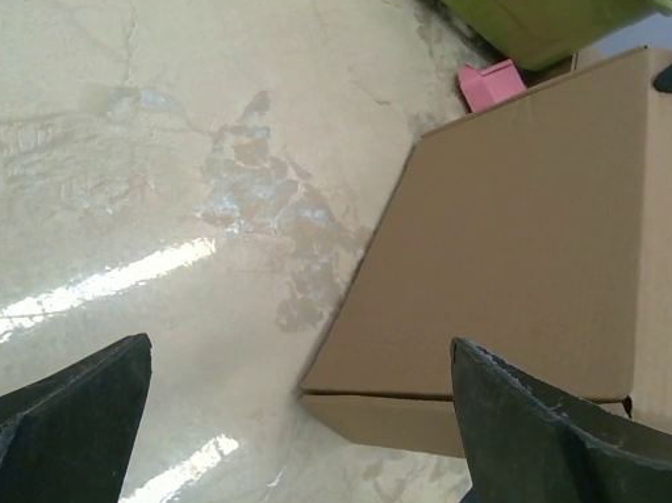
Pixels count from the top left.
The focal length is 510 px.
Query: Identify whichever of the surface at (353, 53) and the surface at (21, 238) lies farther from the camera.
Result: the surface at (353, 53)
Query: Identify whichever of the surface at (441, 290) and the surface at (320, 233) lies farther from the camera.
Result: the surface at (320, 233)
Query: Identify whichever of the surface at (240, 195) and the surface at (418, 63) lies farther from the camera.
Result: the surface at (418, 63)
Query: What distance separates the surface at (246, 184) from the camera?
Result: approx. 339 mm
